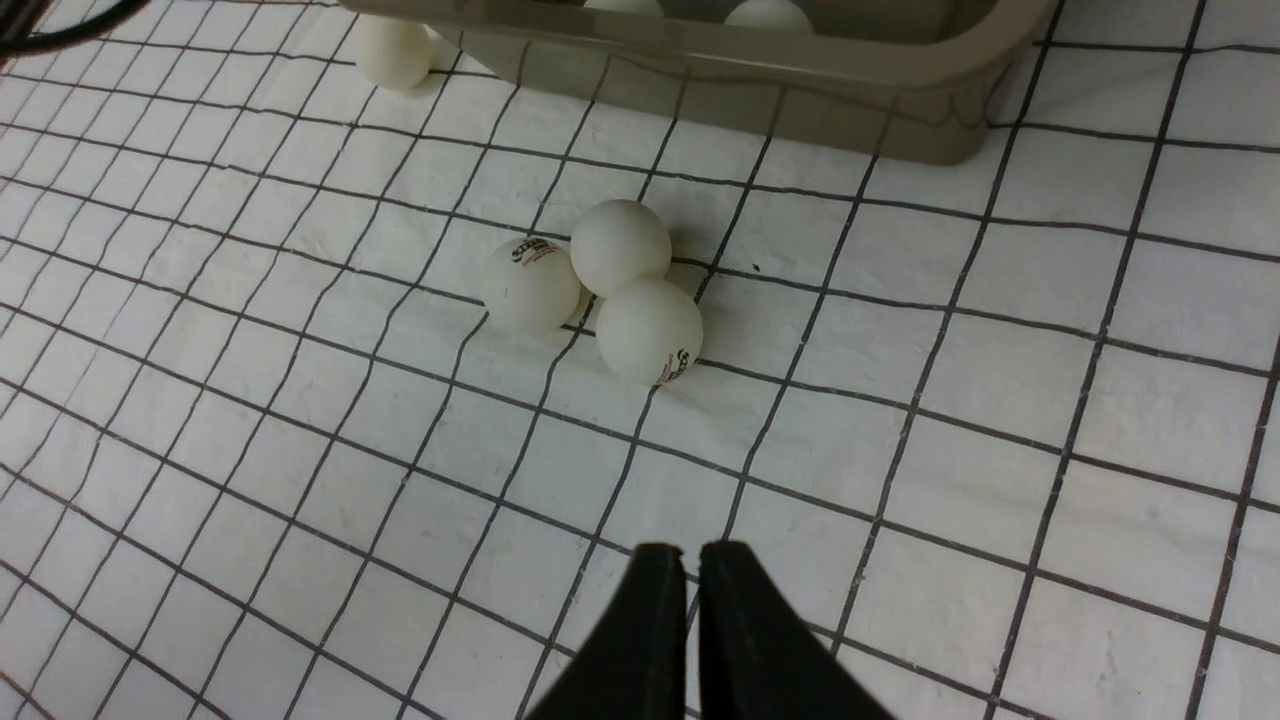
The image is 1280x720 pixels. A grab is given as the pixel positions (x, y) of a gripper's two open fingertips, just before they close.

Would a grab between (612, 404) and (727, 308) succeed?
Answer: Yes

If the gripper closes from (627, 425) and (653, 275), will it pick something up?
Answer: Yes

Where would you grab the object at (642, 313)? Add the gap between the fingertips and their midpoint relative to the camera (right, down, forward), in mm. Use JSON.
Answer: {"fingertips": [[601, 398], [721, 294]], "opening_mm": 61, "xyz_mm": [1, -11, 348]}

